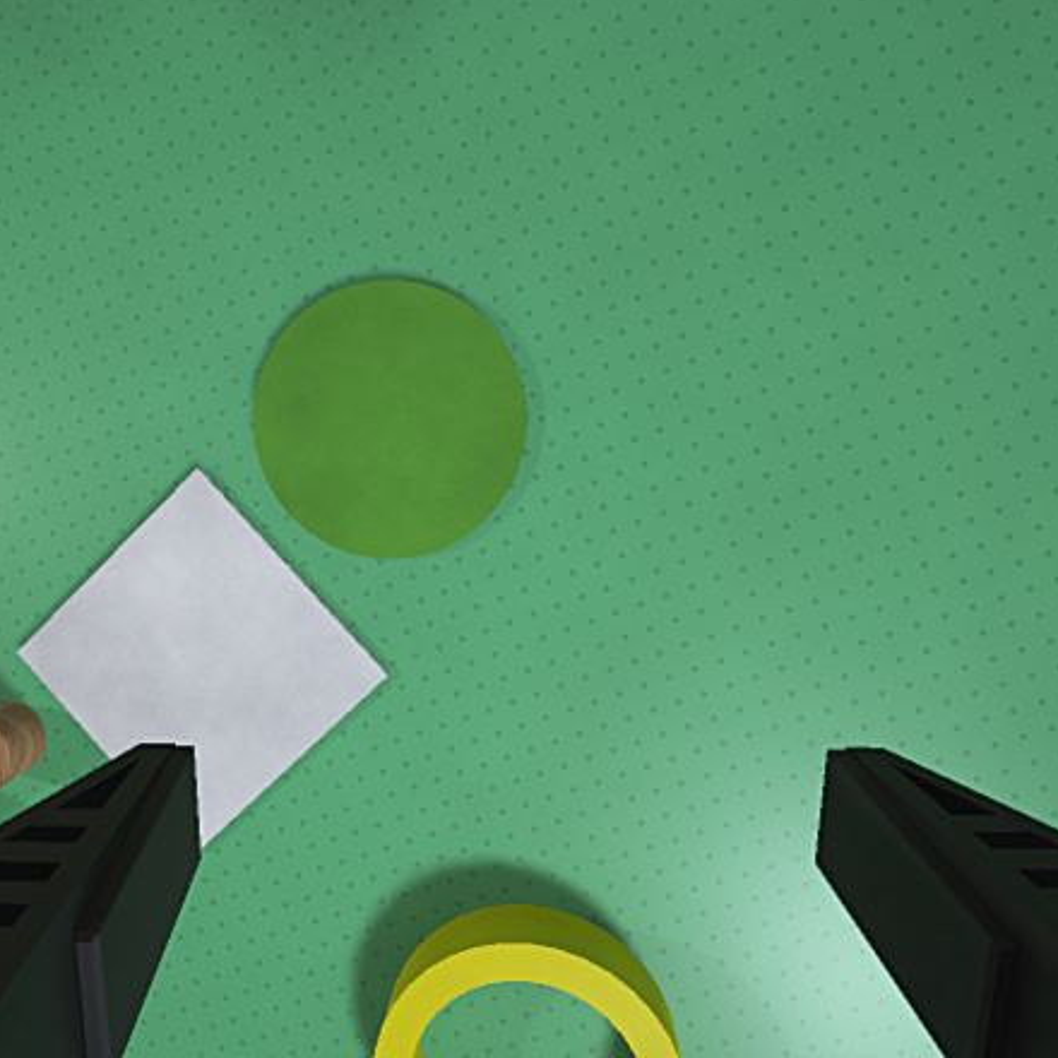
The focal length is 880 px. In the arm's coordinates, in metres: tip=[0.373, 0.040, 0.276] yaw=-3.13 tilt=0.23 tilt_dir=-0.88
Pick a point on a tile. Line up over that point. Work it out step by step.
Tile: at (203, 650)
Where the gripper would land: (542, 561)
Offset right in the image ~ -0.119 m
Offset up in the image ~ -0.034 m
Image right, in the arm's axes = (cos(yaw), sin(yaw)) = (cos(-3.13), sin(-3.13)) = (-1.000, -0.012)
Image up, in the arm's axes = (-sin(yaw), cos(yaw)) = (0.012, -1.000)
Move = offset right * image right + offset up * image up = -0.119 * (-1.000, -0.012) + (-0.034) * (0.012, -1.000) = (0.119, 0.035) m
New position = tip + move = (0.373, 0.040) + (0.119, 0.035) = (0.492, 0.075) m
Length of the move = sqrt(0.119**2 + 0.035**2) = 0.124 m
Lined up already (within 0.02 m)? 0.124 >= 0.02, so no
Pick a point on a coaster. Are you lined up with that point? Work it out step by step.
Coaster: at (390, 419)
Where the gripper would land: (542, 561)
Offset right in the image ~ -0.051 m
Offset up in the image ~ 0.048 m
Image right, in the arm's axes = (cos(yaw), sin(yaw)) = (cos(-3.13), sin(-3.13)) = (-1.000, -0.012)
Image up, in the arm's axes = (-sin(yaw), cos(yaw)) = (0.012, -1.000)
Move = offset right * image right + offset up * image up = -0.051 * (-1.000, -0.012) + 0.048 * (0.012, -1.000) = (0.052, -0.047) m
New position = tip + move = (0.373, 0.040) + (0.052, -0.047) = (0.425, -0.007) m
Length of the move = sqrt(0.052**2 + (-0.047)**2) = 0.070 m
Lined up (within 0.02 m)? 0.070 >= 0.02, so no
